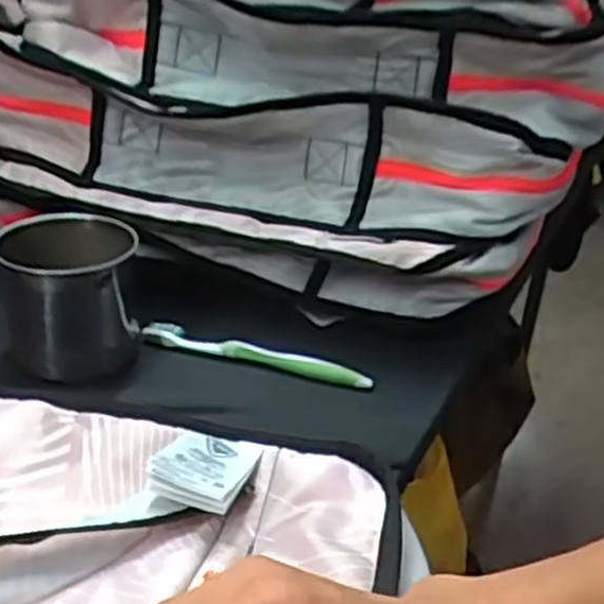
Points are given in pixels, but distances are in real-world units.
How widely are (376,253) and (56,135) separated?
31.4 centimetres

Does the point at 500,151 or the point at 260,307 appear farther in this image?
the point at 260,307

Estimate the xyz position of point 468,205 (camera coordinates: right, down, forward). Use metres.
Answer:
(0.128, -0.073, 0.660)

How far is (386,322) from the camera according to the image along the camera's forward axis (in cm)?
66.8

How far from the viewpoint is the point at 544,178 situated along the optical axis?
0.667m

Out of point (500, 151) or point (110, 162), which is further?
point (110, 162)

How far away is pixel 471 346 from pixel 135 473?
355 millimetres

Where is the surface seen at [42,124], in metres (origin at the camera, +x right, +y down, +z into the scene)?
(-0.228, -0.155, 0.753)

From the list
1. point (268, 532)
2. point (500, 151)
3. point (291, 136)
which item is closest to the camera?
point (268, 532)

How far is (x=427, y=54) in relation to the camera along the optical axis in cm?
69.6

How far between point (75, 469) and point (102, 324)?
20.6cm

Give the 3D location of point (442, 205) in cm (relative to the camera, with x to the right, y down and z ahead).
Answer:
(11.0, -7.4, 66.9)

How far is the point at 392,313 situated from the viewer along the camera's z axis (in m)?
0.670

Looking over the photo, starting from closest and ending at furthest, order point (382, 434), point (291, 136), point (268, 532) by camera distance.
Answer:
point (268, 532)
point (382, 434)
point (291, 136)

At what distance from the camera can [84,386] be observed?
1.977ft

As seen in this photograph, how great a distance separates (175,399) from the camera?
0.587 meters

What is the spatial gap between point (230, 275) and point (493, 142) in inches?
9.36

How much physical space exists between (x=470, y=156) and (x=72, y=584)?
447mm

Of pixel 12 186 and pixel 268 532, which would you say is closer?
pixel 268 532

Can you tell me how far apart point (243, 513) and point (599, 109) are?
49.1cm

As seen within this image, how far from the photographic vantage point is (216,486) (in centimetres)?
38.3

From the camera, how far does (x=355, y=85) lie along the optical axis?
74.3cm

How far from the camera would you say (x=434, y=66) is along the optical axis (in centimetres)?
70.8
